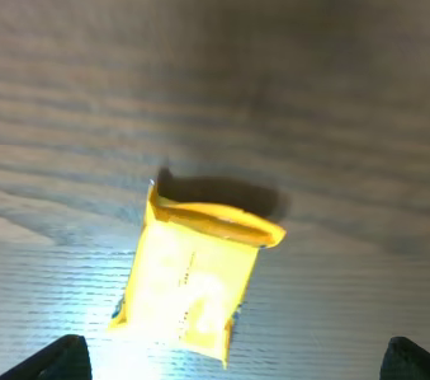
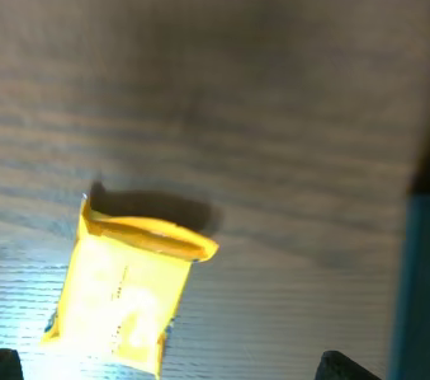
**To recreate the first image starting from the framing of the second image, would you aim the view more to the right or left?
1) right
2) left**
2

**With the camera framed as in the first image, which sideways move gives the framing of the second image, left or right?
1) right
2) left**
1

